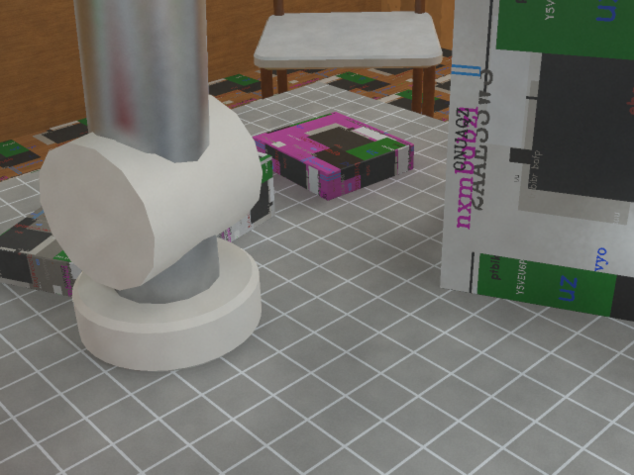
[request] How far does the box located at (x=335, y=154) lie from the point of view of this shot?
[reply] 712 mm
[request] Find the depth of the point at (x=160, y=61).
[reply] 425 mm
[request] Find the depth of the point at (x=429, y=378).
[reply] 484 mm
